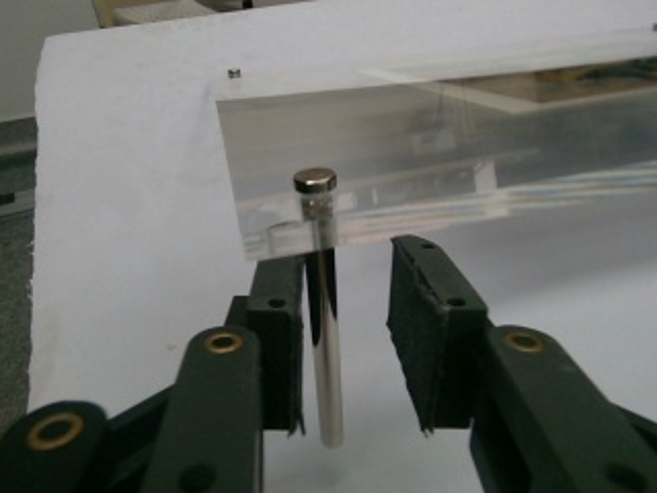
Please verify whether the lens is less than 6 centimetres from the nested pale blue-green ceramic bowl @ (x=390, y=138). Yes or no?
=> I don't see a nested pale blue-green ceramic bowl.
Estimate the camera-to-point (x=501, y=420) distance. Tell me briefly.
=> Its depth is about 7.1 centimetres.
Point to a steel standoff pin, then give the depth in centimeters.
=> (x=325, y=317), 9.8 centimetres
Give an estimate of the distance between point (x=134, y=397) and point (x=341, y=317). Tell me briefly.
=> It comes to 7.6 centimetres.
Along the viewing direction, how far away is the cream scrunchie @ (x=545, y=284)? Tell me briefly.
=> I can't tell, because I don't see any cream scrunchie.
